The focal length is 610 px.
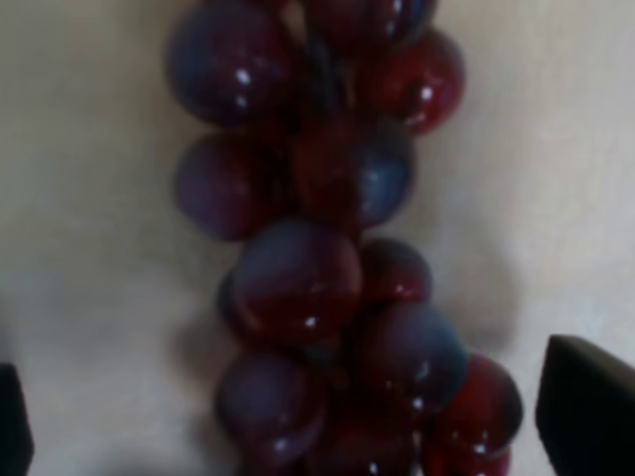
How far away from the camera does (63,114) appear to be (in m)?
0.110

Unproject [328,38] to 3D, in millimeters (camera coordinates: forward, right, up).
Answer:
(98, 1, 34)

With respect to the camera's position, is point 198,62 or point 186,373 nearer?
point 198,62

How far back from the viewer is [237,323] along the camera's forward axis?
11.1 centimetres

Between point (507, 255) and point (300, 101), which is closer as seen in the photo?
point (300, 101)

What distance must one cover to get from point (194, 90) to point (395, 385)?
5.8cm

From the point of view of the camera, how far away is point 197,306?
127mm

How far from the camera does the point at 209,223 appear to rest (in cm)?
10.4

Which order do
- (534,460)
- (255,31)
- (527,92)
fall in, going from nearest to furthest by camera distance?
(255,31), (527,92), (534,460)

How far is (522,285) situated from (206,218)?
72 mm

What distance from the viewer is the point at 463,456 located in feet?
0.365

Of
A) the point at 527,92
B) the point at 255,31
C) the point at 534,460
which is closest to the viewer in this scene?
the point at 255,31

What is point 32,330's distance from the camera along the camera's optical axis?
124 millimetres

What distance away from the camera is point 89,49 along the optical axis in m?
0.107

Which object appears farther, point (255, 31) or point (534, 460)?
point (534, 460)

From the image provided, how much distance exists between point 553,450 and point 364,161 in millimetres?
65

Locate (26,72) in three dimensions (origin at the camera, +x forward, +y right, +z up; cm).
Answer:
(10.7, -5.2, 3.1)

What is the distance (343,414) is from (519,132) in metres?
0.065

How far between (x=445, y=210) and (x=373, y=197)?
0.123 ft

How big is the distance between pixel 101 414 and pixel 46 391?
1.2 centimetres

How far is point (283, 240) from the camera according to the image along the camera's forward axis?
0.096 meters

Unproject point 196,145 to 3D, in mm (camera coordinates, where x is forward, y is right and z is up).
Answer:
(106, -22, 18)

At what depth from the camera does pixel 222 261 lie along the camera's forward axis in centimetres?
12.5
